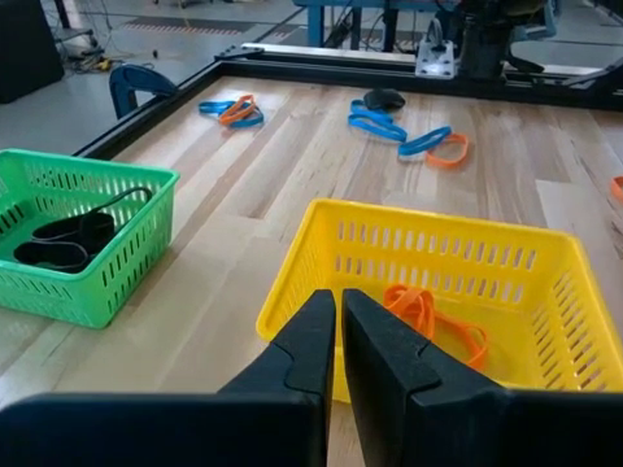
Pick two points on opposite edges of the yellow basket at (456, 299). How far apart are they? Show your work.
Actual size ~ 15.2 cm
Opposite edges: (279, 271), (612, 319)
Size in the image = sqrt((612 - 279)**2 + (319 - 271)**2) = 336 px
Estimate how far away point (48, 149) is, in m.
2.387
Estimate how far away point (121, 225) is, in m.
0.318
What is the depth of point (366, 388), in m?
0.079
